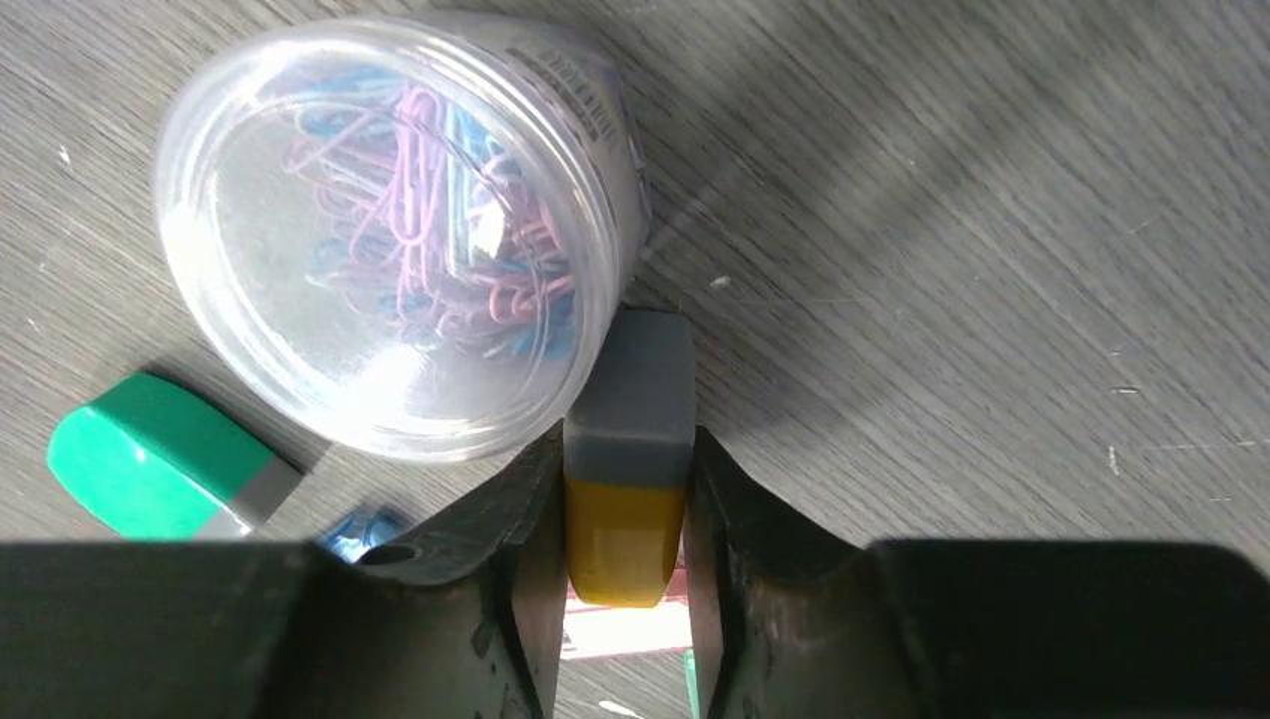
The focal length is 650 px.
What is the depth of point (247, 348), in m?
0.093
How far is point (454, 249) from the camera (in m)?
0.094
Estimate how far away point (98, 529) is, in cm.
21.3
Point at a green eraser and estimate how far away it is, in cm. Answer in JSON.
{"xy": [156, 460], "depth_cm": 15.8}
